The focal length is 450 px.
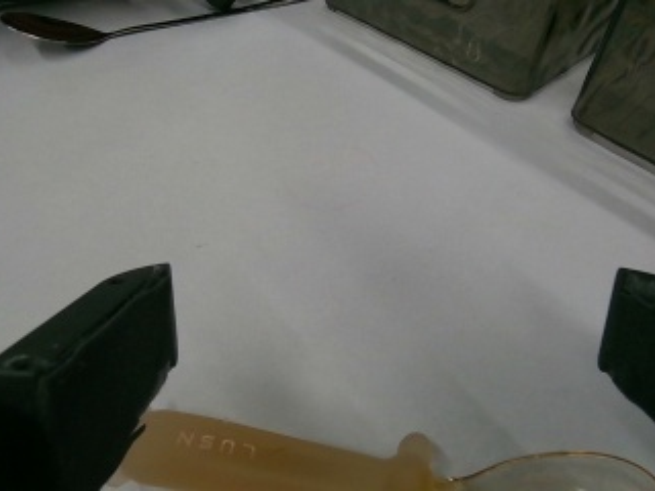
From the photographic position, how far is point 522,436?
0.114m

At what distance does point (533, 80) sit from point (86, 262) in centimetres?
20.1

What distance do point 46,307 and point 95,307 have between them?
0.107 meters

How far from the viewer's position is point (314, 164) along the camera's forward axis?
187mm

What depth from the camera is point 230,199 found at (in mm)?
179

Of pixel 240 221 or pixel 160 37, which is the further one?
pixel 160 37

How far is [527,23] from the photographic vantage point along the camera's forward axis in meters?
0.184

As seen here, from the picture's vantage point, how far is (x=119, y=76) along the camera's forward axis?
246 millimetres

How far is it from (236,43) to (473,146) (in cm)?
15.3

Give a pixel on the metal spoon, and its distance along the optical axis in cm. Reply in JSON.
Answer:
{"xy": [52, 31], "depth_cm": 26.4}

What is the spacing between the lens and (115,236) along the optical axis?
0.172 m

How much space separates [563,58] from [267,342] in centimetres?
18.6

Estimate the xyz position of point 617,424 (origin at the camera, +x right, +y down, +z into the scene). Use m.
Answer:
(0.076, 0.047, 0.114)

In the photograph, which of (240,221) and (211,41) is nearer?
(240,221)

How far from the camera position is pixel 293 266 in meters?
0.156

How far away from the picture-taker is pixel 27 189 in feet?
0.637

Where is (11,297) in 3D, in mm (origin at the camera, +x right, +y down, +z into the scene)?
(-111, 18, 159)

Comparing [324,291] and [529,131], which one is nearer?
[324,291]

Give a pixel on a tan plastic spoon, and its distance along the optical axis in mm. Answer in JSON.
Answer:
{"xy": [246, 453], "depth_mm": 110}
